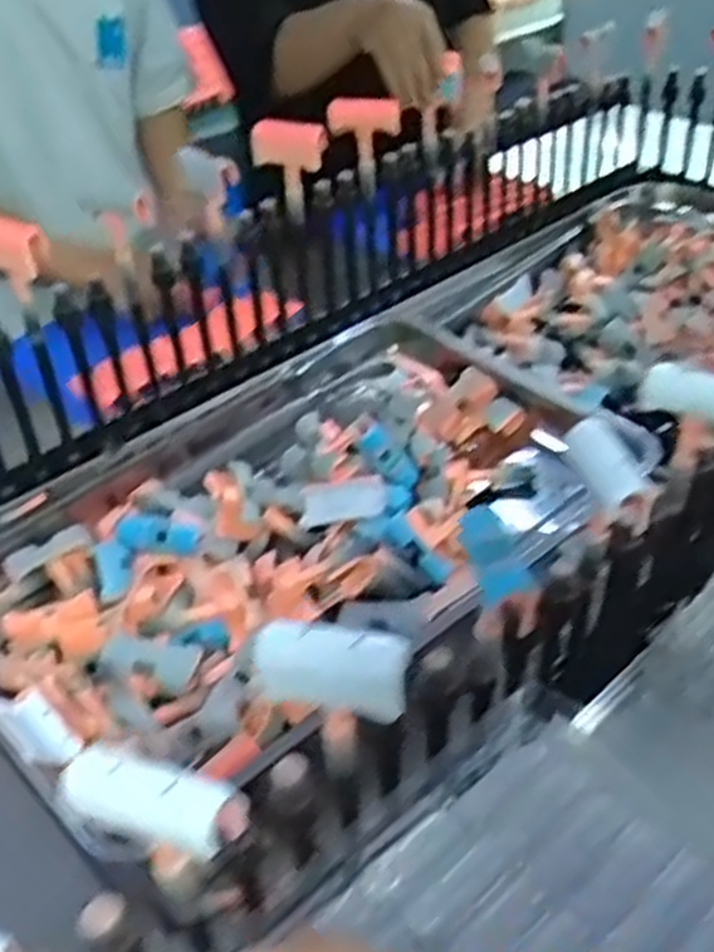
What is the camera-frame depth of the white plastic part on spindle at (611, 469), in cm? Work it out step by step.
Edges: (578, 421), (634, 496)
Real span parallel to the image plane ≈ 6.0 cm
Apparent span = √((634 − 578)² + (496 − 421)²) = 94 px
Focal length ≈ 980 px
Depth = focal length × real span / apparent span = 980 × 6.0 / 94 = 62.6 cm
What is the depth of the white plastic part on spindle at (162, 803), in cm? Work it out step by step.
Edges: (58, 774), (243, 831)
Real span parallel to the image plane ≈ 8.7 cm
Apparent span = √((243 − 58)² + (831 − 774)²) = 194 px
Depth = focal length × real span / apparent span = 980 × 8.7 / 194 = 43.9 cm
